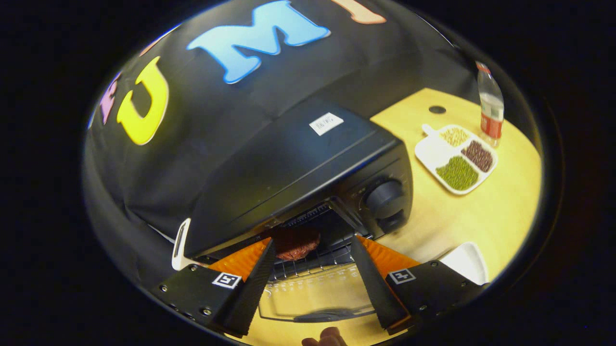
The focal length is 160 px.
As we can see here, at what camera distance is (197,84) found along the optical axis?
24.1 centimetres

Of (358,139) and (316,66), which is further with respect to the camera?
(316,66)

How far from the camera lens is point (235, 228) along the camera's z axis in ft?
0.446

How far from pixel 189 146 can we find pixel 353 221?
1.481ft

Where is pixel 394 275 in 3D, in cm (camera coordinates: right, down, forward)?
(4.9, 6.5, 6.1)

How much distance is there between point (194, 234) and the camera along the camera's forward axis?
0.647 ft

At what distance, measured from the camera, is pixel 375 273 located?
0.239 ft

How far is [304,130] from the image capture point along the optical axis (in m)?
0.180

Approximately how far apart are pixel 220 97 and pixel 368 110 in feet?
1.364

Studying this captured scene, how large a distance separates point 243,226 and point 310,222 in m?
0.156

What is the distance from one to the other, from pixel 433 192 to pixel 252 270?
28.6 cm

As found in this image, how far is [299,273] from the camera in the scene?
20.5cm

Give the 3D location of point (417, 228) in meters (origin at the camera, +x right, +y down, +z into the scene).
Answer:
(0.175, 0.095, 0.188)

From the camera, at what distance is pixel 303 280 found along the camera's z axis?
22.3 cm

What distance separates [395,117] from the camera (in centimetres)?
36.3

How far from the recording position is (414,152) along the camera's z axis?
272 millimetres

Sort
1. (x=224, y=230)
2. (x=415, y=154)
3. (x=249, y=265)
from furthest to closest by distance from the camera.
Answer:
(x=415, y=154), (x=224, y=230), (x=249, y=265)

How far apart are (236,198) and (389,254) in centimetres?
17.3

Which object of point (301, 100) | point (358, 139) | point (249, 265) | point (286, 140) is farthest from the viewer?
point (301, 100)

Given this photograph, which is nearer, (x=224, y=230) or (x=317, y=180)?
(x=317, y=180)

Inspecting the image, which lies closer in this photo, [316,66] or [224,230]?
[224,230]

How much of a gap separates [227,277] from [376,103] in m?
0.508

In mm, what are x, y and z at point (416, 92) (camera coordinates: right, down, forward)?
(385, -342, 367)
